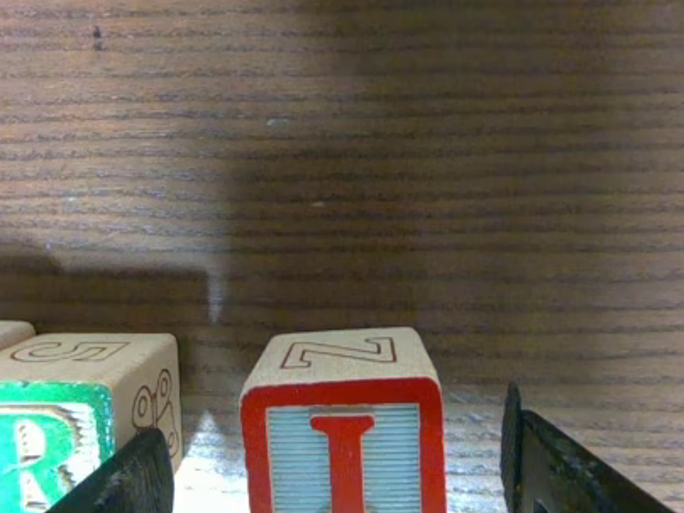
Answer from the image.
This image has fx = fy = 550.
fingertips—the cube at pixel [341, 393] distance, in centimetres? 2.2 centimetres.
